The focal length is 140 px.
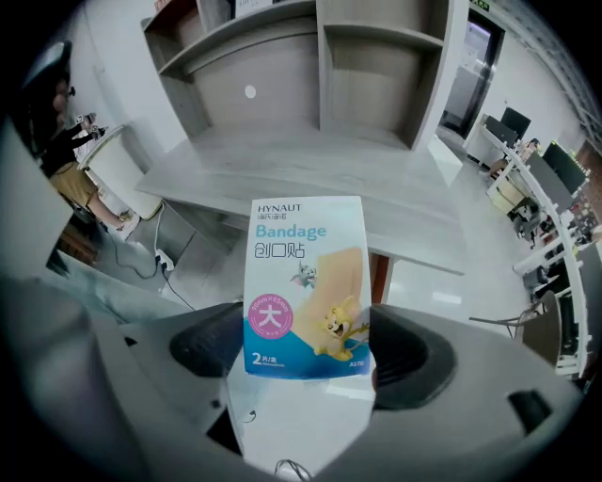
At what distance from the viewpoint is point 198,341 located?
1.78 inches

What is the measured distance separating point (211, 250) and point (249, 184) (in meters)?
1.012

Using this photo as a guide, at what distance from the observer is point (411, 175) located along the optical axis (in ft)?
0.821

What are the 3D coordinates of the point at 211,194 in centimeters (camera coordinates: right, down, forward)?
(-19.8, -9.4, 26.8)

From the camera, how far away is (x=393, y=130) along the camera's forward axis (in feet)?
1.170

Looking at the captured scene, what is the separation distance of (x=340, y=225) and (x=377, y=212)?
0.497ft

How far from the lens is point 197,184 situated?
295 mm

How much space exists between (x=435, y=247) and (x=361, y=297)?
0.192 meters

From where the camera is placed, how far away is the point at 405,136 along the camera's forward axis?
329mm

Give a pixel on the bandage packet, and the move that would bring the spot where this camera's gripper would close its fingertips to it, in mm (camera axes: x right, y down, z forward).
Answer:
(306, 287), offset (9, -23, -22)

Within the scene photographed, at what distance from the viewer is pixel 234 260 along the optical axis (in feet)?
3.220

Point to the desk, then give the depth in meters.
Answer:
[301, 161], 0.294 meters

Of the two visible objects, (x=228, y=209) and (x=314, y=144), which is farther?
(x=314, y=144)

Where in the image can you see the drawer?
(378, 278)

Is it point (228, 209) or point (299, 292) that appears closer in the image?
point (299, 292)

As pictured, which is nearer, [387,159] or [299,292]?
[299,292]

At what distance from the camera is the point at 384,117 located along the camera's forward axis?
0.333m

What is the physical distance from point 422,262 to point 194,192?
0.467 m

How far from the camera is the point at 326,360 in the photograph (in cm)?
7.1

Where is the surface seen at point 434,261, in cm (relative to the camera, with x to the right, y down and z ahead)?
(19.2, 3.4, 16.4)
